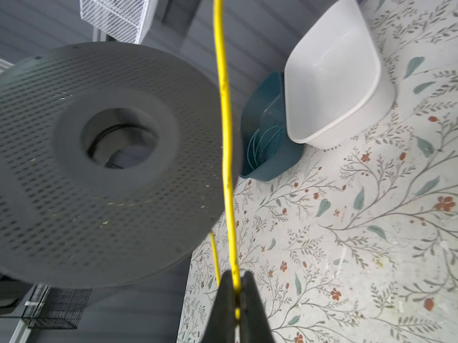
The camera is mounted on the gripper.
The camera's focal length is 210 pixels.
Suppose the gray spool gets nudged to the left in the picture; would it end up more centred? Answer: No
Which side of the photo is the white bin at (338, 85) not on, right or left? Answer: Left
